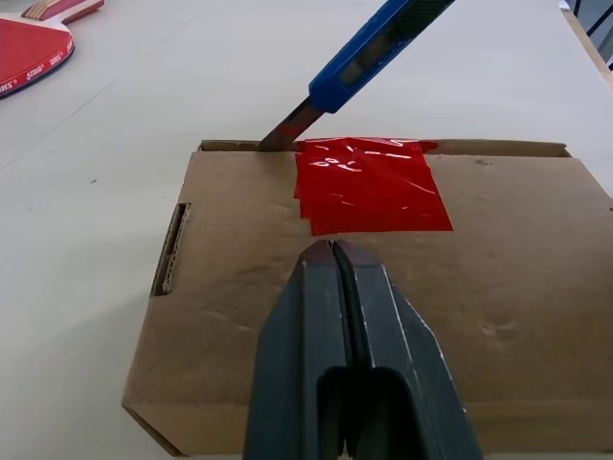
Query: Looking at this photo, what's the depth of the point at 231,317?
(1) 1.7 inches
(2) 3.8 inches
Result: 2
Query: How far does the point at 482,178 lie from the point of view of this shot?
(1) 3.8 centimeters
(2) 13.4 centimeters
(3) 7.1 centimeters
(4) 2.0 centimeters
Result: 2
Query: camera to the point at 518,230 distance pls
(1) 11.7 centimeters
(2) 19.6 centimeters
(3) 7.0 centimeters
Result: 1
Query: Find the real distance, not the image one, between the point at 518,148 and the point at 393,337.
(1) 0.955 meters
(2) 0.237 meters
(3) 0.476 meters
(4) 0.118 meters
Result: 4
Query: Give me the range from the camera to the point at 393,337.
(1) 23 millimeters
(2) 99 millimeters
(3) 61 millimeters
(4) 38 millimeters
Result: 3
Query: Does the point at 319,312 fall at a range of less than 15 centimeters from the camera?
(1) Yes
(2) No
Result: 1
